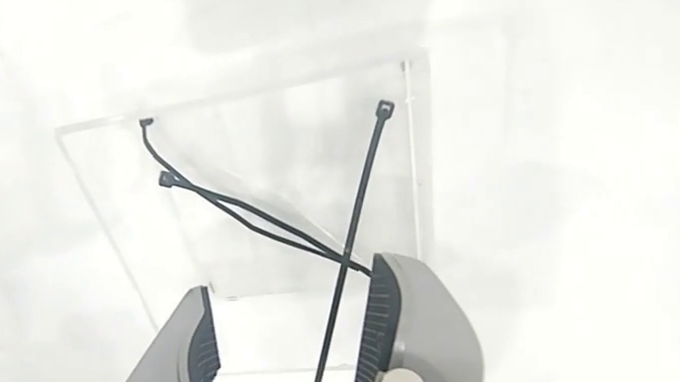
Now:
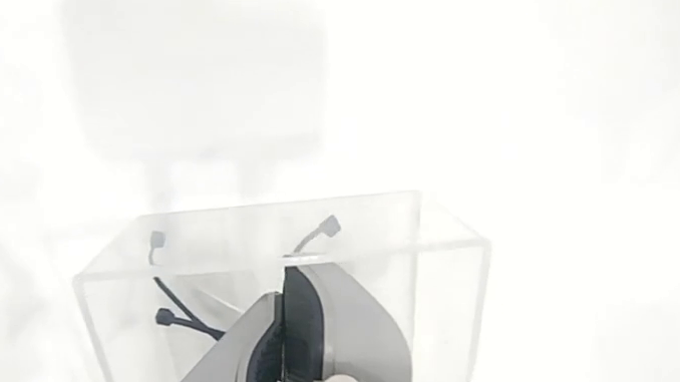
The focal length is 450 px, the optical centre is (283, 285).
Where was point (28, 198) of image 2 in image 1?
[84, 48]
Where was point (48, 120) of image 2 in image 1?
out of view
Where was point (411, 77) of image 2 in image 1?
out of view
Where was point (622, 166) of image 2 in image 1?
out of view
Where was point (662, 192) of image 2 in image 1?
out of view
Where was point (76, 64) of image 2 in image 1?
out of view
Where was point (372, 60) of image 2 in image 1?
out of view
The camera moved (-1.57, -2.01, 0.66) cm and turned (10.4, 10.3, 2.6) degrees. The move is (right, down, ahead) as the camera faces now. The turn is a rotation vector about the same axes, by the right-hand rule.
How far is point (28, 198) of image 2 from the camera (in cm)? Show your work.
In image 1: (84, 48)
Lens distortion: small
Without the rotation = (84, 48) rotated by (-10.4, -10.3, -2.6) degrees = (-11, 137)
Shift in y = 137 - 198 = -61 px
Pixels from centre = 137 - 285 = -148 px
Depth = (focal length · move down - pixels from centre · move ahead) / shift = (450 · (-2.01) - (-148) · 0.66) / (-61) = (-904.5 - (-97.68)) / (-61) = -806.82 / (-61) = 13.2 cm
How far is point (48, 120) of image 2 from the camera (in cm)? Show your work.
In image 1: out of view, so can't triangulate
Estimated depth ≈ 12.1 cm
